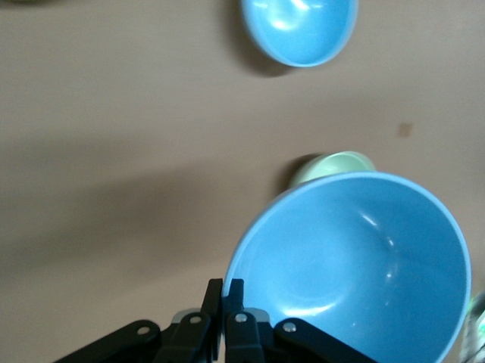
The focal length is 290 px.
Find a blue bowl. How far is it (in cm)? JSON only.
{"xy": [358, 253], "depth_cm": 18.8}
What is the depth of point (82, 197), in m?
0.342
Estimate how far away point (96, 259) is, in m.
0.368
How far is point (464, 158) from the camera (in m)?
0.577
